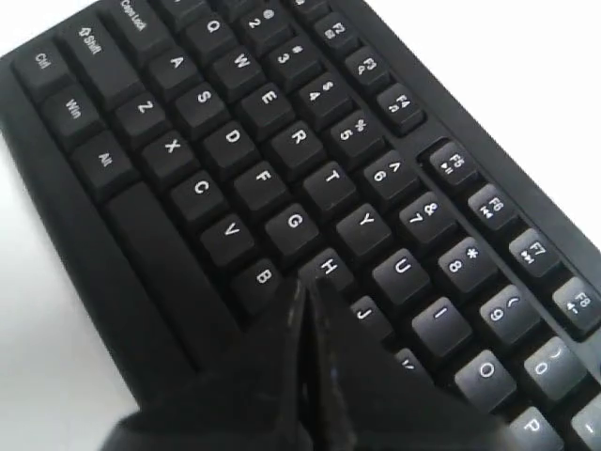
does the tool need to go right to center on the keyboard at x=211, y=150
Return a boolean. False
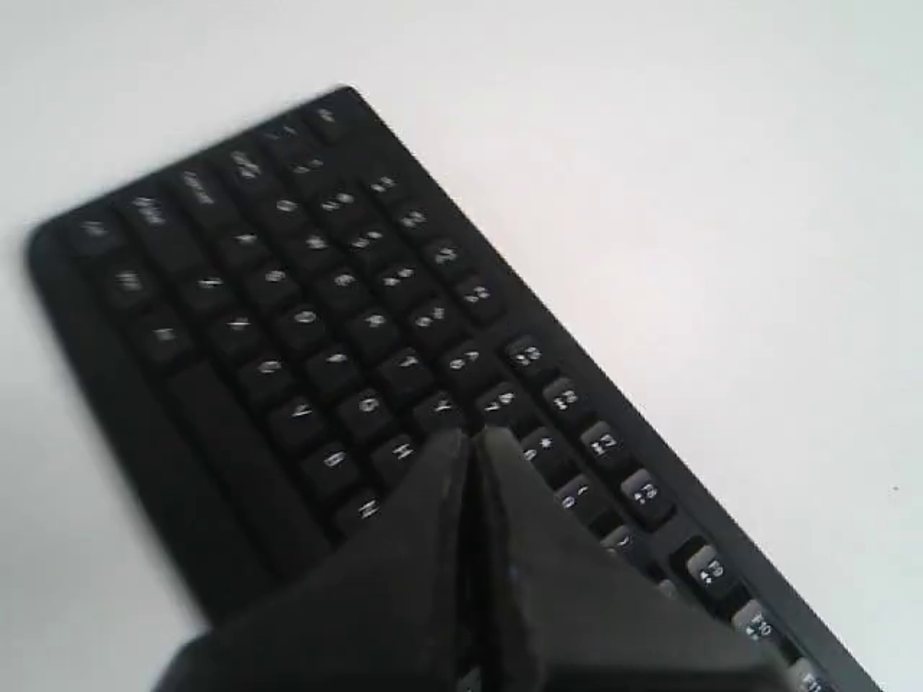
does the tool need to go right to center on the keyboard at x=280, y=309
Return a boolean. False
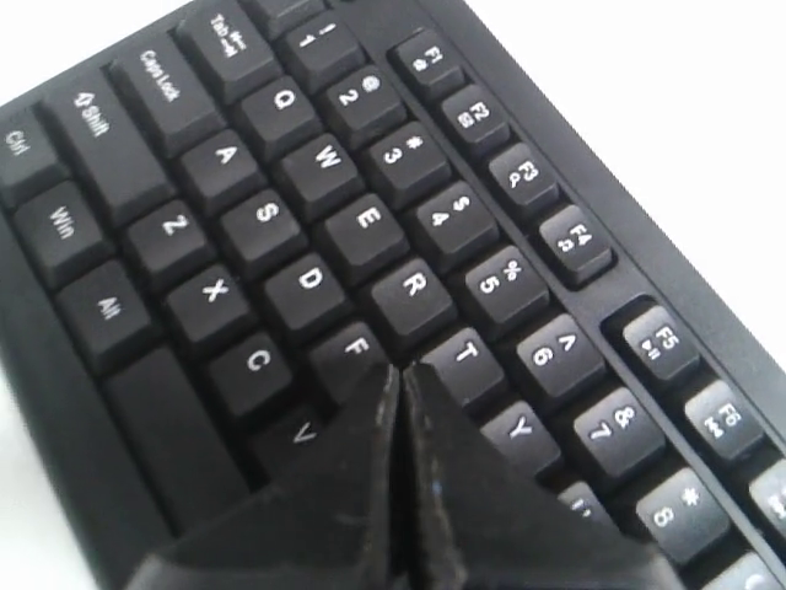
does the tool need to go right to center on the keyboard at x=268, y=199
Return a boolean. False
